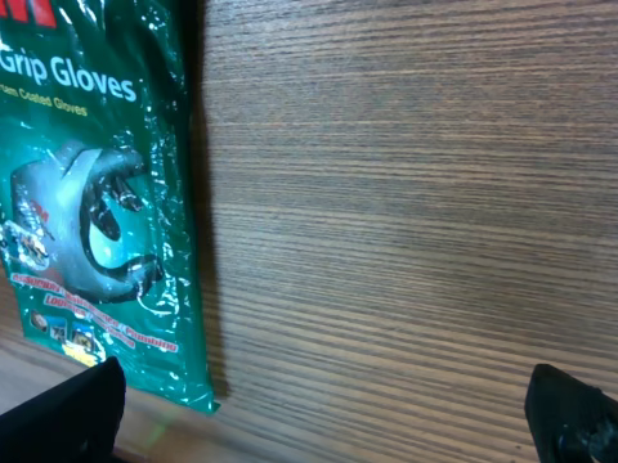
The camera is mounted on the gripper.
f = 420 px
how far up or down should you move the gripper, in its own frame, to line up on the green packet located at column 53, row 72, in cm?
up by 6.1 cm
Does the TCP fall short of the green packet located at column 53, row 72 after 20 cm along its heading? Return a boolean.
false
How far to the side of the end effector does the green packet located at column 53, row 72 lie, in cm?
left by 9.9 cm
